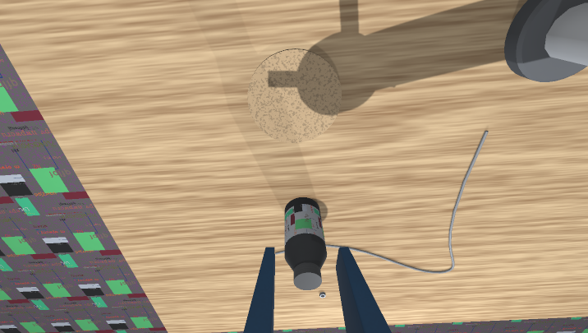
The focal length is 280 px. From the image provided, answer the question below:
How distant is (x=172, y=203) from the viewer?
0.377m

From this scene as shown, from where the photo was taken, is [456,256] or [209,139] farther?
[456,256]

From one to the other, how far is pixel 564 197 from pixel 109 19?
1.926 feet

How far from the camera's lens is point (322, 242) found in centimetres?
31.8

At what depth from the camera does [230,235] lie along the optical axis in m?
0.411

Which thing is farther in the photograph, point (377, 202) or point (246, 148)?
point (377, 202)

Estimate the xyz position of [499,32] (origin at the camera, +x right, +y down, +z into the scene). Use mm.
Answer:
(198, -129, 282)

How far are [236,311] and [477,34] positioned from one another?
21.48 inches

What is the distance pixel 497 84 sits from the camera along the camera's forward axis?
308mm

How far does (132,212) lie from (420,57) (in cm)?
40.7

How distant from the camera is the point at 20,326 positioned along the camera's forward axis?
1.673m

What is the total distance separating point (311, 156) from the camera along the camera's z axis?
1.135 ft

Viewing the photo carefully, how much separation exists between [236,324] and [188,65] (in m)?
0.485

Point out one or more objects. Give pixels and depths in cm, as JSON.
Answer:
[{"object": "bottle", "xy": [304, 242], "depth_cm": 30.8}, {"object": "coaster", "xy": [294, 95], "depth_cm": 30.2}]

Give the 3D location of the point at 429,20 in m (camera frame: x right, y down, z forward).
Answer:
(0.128, -0.137, 0.275)

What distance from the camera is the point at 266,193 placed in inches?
14.68

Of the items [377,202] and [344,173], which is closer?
[344,173]

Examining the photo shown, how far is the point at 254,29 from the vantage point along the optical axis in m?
0.272
